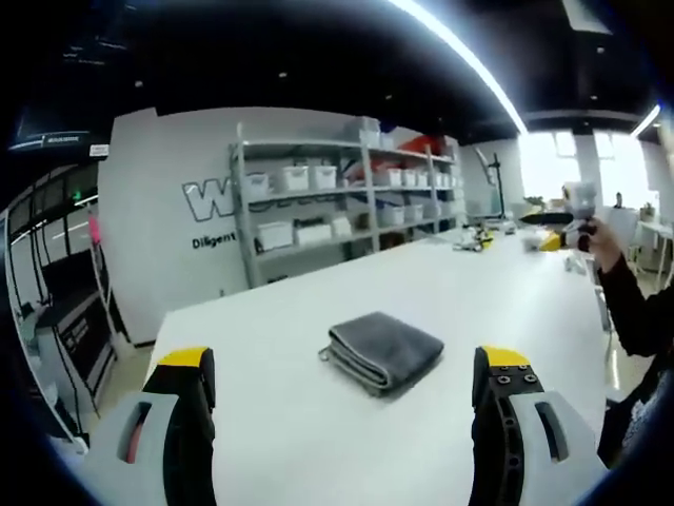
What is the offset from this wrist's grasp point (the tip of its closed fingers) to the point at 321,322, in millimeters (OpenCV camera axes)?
(-51, 149, 488)

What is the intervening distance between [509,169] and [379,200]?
390.7 centimetres

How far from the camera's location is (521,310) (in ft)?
1.477

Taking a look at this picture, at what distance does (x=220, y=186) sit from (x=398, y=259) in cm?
223.1

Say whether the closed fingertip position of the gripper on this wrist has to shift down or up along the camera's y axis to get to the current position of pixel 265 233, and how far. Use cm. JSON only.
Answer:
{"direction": "up", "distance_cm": 24.5}

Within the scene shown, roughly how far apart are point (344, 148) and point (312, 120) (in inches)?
34.28

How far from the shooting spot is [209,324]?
63.1cm

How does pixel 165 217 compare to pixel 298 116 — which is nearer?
pixel 165 217

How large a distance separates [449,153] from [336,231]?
11.567ft

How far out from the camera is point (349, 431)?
0.249 metres

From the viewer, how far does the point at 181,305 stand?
6.790ft

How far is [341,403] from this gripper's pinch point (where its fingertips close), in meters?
0.275

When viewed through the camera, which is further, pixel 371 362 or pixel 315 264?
pixel 315 264

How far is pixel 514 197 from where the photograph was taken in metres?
4.342

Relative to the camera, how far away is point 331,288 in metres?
0.879

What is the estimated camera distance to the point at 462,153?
5.119 metres

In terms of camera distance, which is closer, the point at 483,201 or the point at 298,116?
the point at 298,116

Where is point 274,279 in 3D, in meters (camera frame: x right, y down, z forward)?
(-0.844, 0.360, 2.743)

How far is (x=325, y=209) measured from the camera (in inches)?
125.18

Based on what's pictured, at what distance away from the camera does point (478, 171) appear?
491.9 cm

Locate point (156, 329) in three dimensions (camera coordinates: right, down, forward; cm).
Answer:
(-216.4, 91.3, 183.2)

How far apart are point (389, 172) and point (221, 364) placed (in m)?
3.104

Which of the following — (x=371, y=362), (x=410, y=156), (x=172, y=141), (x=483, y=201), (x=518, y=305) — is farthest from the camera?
(x=483, y=201)

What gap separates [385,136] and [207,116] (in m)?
2.501

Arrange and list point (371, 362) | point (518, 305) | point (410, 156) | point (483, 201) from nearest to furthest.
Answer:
point (371, 362)
point (518, 305)
point (410, 156)
point (483, 201)

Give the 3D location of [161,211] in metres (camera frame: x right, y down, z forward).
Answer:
(-1.995, -0.447, 1.868)

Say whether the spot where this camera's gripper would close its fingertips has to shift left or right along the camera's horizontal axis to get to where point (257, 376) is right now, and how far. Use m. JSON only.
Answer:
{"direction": "left", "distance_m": 0.169}
